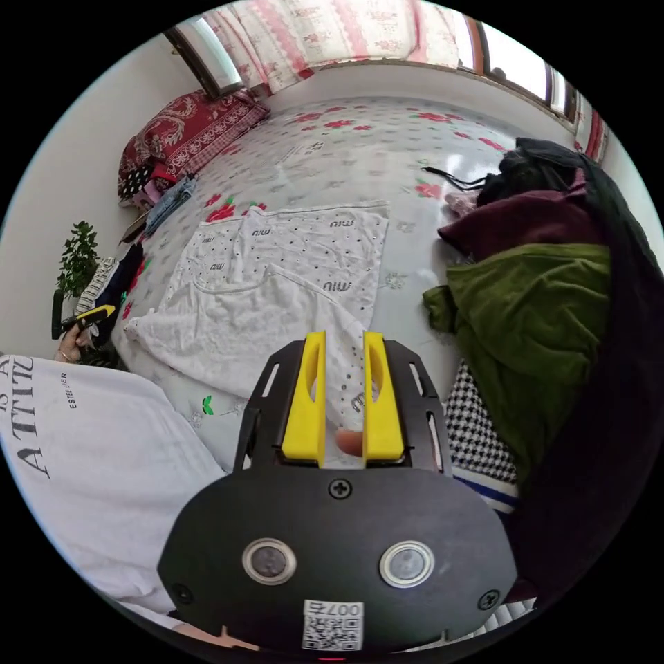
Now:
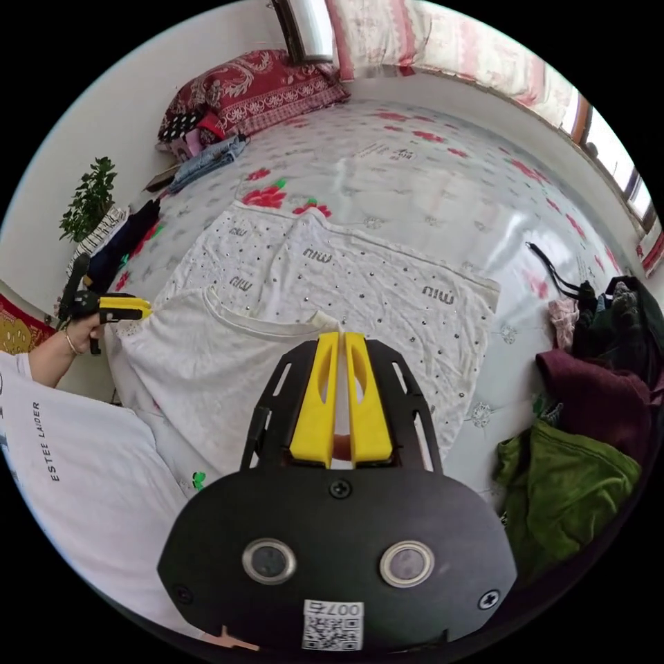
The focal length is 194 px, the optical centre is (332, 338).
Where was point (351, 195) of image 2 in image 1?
[279, 190]
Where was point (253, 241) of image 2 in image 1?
[220, 240]
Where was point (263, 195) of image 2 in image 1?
[220, 212]
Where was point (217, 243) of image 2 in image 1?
[196, 251]
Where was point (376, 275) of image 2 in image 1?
[298, 228]
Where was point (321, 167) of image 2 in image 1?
[256, 178]
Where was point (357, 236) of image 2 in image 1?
[284, 212]
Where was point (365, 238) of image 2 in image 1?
[289, 211]
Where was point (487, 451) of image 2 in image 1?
[413, 305]
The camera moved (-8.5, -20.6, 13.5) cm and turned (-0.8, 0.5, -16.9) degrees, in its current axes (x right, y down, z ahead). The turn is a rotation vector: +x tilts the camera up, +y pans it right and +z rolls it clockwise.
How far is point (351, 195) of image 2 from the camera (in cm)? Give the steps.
Same point in image 1: (279, 190)
Lens distortion: too large to triangulate
Depth ≈ 42.8 cm
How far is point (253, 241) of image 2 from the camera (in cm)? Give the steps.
Same point in image 1: (220, 240)
Lens distortion: too large to triangulate
Depth ≈ 41.0 cm
